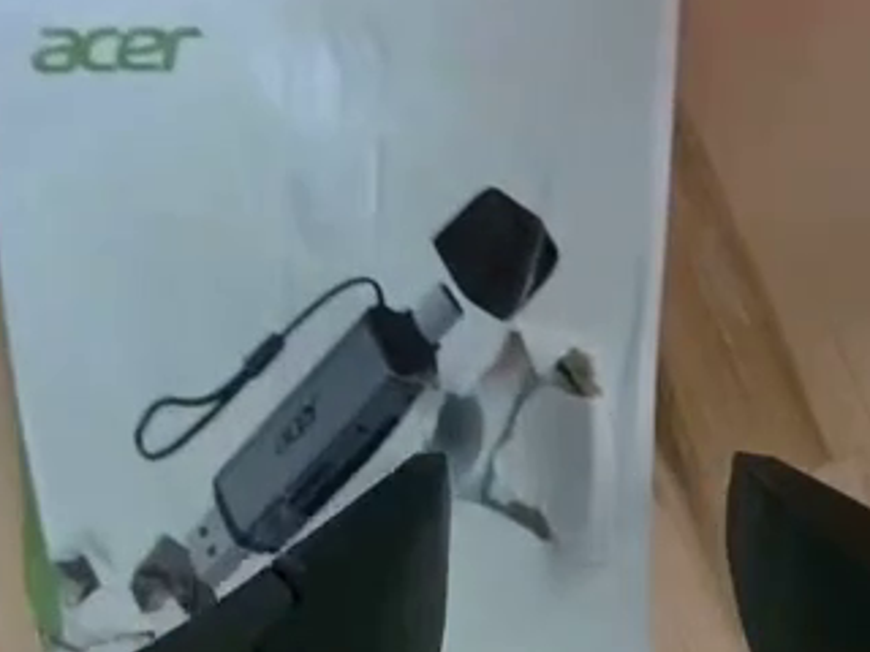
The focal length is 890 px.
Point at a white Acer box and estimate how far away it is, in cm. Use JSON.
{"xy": [327, 148], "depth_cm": 12.1}
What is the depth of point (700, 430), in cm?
12.6
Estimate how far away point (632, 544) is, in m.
0.130
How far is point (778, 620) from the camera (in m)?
0.088
